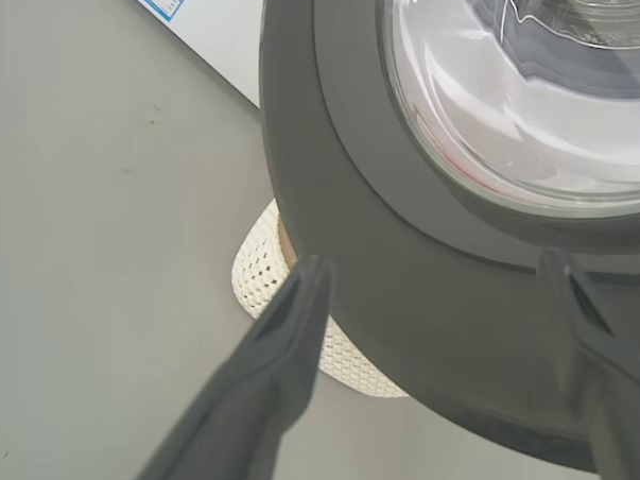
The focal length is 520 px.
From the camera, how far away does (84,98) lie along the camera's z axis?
579 millimetres

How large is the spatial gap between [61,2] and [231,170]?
253 mm

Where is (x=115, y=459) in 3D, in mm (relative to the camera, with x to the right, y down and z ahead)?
(-154, 169, 465)

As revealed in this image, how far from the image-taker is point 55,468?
0.442 metres

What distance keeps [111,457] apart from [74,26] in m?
0.435

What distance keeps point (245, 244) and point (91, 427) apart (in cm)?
20.8

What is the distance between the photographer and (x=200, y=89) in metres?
0.610

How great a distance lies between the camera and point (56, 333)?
0.480 meters

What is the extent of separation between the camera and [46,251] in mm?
501

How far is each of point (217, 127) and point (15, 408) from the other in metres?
0.322

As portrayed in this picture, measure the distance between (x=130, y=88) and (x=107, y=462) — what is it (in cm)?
37.2

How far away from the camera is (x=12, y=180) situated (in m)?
0.509

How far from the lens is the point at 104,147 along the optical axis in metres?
0.569

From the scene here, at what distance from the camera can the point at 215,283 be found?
0.580 m

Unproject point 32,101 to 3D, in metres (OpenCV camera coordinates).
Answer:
(-0.268, -0.133, 0.547)

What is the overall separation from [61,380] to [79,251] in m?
0.112

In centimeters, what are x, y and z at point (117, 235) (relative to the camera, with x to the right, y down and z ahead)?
(-18.5, -0.6, 54.2)

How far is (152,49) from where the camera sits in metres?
0.621
